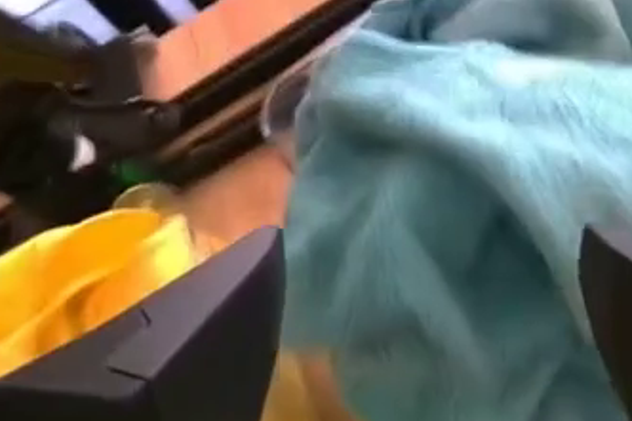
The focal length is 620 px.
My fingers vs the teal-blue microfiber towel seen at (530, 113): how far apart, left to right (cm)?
3.6 cm to the right.
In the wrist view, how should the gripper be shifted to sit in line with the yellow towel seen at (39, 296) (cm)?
17.2 cm to the left; 11.1 cm down.
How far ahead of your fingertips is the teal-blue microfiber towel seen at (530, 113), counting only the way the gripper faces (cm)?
About 9.3 cm.
